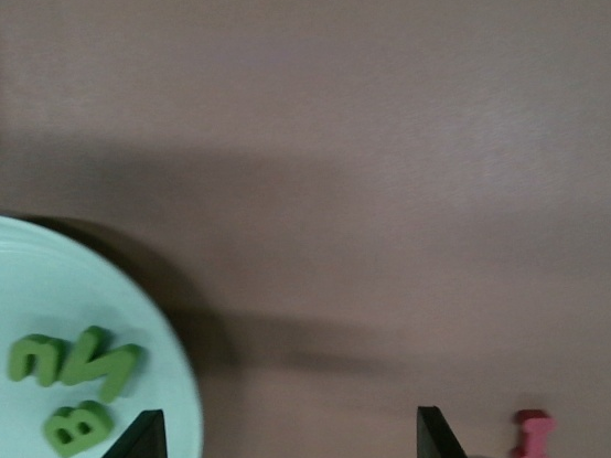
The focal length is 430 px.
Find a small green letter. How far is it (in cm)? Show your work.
Location: (42, 351)
Edge pixels: (10, 355), (59, 363)
Size in the image = √((59 - 10)² + (363 - 355)²) = 50 px
Actual size ≈ 2.4 cm
Distance = focal length × actual size / size in the image = 430 × 2.4 / 50 = 20.6 cm
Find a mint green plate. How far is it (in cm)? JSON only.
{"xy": [32, 279], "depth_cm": 21.2}
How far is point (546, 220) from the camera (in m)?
0.211
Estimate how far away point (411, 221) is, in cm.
21.0
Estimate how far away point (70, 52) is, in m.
0.193
